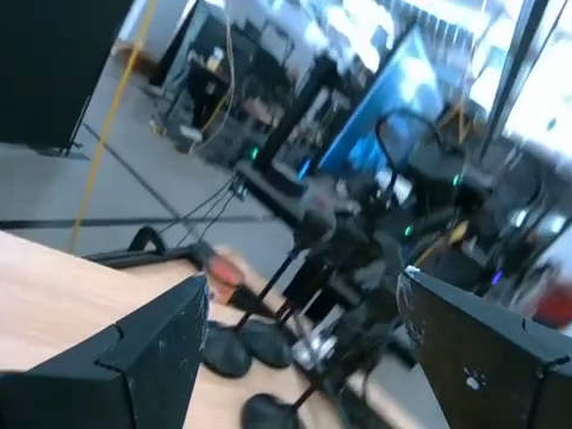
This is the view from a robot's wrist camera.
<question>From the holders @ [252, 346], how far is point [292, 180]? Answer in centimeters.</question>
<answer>78</answer>
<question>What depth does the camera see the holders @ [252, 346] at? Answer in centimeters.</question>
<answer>40</answer>
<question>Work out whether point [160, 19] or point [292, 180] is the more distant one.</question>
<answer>point [160, 19]</answer>
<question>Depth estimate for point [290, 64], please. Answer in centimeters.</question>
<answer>459</answer>
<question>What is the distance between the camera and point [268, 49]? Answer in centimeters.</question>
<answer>458</answer>
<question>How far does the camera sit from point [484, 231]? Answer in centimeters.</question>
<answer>65</answer>
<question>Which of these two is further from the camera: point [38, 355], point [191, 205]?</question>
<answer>point [191, 205]</answer>
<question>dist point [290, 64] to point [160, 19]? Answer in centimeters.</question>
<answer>190</answer>
